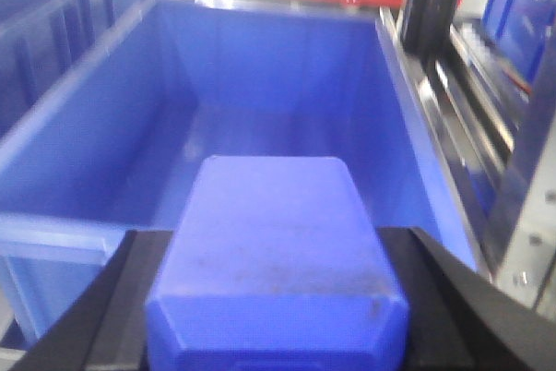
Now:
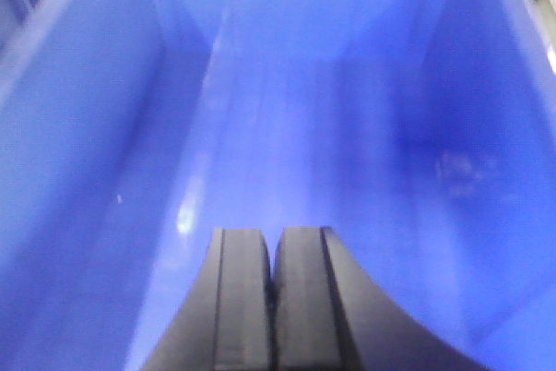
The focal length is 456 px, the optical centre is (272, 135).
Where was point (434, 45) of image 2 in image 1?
[357, 102]
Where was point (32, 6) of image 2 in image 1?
[75, 63]
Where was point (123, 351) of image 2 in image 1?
hidden
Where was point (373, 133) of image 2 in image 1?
[314, 156]
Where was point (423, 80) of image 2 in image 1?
[351, 128]
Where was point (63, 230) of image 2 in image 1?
[96, 184]
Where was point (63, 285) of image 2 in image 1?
[91, 223]
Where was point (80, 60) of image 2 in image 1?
[120, 80]
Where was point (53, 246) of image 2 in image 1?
[90, 191]
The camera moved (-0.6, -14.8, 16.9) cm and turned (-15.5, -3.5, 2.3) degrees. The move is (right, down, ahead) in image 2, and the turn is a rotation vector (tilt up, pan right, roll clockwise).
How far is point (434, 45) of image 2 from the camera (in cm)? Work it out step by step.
Match in image 1: (357, 102)
Lens distortion: small
Without the rotation = (357, 102) rotated by (15.5, 3.5, -2.3) degrees = (388, -33)
Shift in y = -33 - 45 = -78 px
Pixels from centre = -33 - 135 = -168 px
Depth = (focal length * move down - pixels from centre * move ahead) / shift = (456 * (-14.8) - (-168) * 16.9) / (-78) = (-6748.8 - (-2839.2)) / (-78) = -3909.6 / (-78) = 50.1 cm
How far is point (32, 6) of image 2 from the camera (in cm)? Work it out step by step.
Match in image 1: (75, 63)
Lens distortion: small
Without the rotation = (75, 63) rotated by (15.5, 3.5, -2.3) degrees = (88, -61)
Shift in y = -61 - 6 = -67 px
Pixels from centre = -61 - 135 = -196 px
Depth = (focal length * move down - pixels from centre * move ahead) / shift = (456 * (-14.8) - (-196) * 16.9) / (-67) = (-6748.8 - (-3312.4)) / (-67) = -3436.4 / (-67) = 51.3 cm
